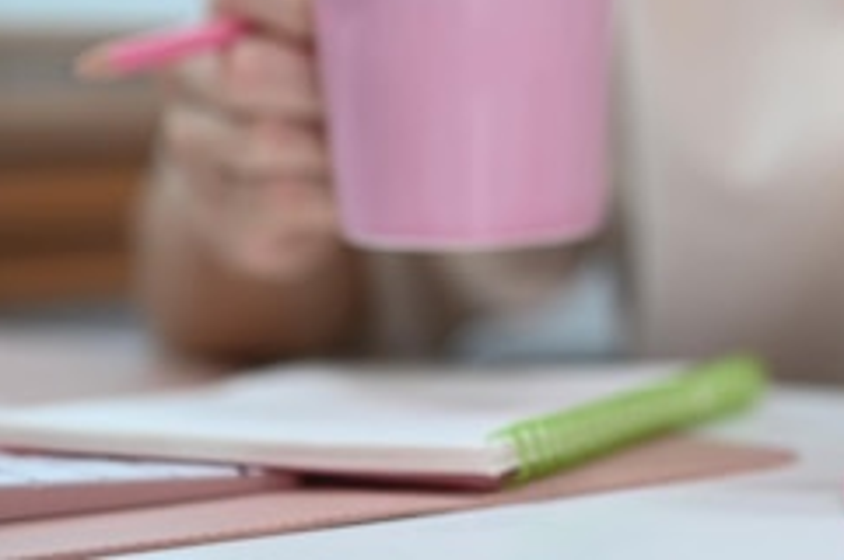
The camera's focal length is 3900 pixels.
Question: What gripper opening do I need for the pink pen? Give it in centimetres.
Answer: 0.9 cm

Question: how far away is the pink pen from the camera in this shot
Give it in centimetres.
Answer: 111.7 cm

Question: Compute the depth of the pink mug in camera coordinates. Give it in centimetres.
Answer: 106.2 cm

